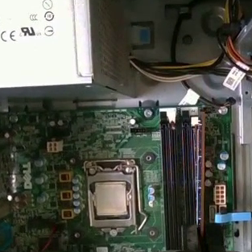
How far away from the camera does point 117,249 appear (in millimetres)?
320

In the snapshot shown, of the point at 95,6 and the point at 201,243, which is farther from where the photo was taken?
the point at 95,6

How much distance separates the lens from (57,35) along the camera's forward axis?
173mm

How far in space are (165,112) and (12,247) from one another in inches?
8.21

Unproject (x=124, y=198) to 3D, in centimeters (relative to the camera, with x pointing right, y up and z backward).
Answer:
(-0.1, -7.1, -31.1)

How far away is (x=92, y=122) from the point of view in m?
0.319

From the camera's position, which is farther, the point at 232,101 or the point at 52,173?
the point at 52,173

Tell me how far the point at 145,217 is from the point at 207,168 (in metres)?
0.079

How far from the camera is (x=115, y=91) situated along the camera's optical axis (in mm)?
227

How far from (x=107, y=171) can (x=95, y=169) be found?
0.040 ft

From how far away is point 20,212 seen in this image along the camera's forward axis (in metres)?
0.335

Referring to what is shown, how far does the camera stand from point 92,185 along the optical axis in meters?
0.315

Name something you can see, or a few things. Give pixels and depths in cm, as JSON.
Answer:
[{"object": "motherboard", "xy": [39, 159], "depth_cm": 32.4}]

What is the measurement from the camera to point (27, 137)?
331 mm

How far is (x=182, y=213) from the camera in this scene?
0.988 feet

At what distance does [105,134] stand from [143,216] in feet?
0.292

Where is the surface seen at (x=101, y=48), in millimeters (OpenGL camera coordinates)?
(-14, 46, -194)

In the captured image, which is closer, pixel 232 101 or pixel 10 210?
pixel 232 101
